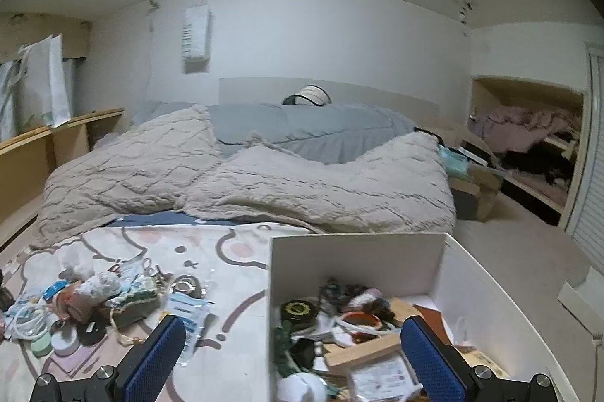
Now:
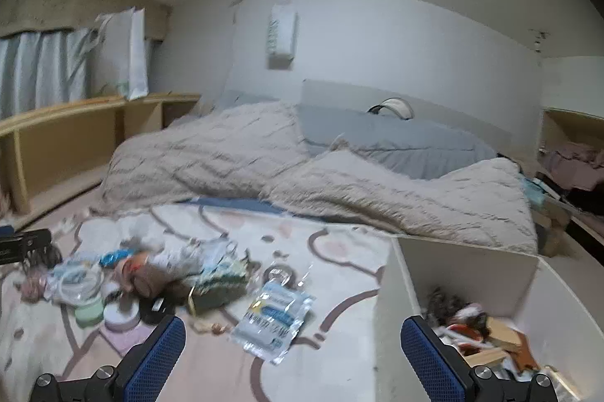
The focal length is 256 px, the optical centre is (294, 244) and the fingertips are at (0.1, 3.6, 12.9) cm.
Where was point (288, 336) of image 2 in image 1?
[192, 340]
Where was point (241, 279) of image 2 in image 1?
[151, 294]
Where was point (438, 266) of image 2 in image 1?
[326, 258]
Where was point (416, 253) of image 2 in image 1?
[295, 250]
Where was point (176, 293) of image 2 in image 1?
[103, 314]
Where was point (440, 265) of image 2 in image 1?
[329, 256]
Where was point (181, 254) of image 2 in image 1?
[100, 280]
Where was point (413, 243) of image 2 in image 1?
[291, 242]
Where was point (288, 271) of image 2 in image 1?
[193, 279]
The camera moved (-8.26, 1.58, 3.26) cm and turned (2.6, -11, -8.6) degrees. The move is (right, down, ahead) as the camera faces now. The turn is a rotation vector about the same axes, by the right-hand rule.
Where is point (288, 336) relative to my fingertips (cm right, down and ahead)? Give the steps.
In image 1: (192, 340)
Lens distortion: too large to triangulate
Estimated depth ≈ 27.3 cm
Right of the camera ≈ -0.7 cm
Down from the camera ≈ 10.3 cm
From the fingertips = (right, down, depth) − fingertips = (-0.7, 10.3, 27.3) − (0.1, 3.6, 12.9) = (-0.8, 6.7, 14.4) cm
Between the fingers? no
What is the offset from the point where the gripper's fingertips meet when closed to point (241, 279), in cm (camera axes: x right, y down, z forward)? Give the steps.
In image 1: (151, 294)
Lens distortion: too large to triangulate
Estimated depth ≈ 32.1 cm
Right of the camera ≈ -6.8 cm
Down from the camera ≈ 4.4 cm
From the fingertips = (right, down, depth) − fingertips = (-6.8, 4.4, 32.1) − (0.1, 3.6, 12.9) = (-6.9, 0.8, 19.2) cm
Between the fingers? no
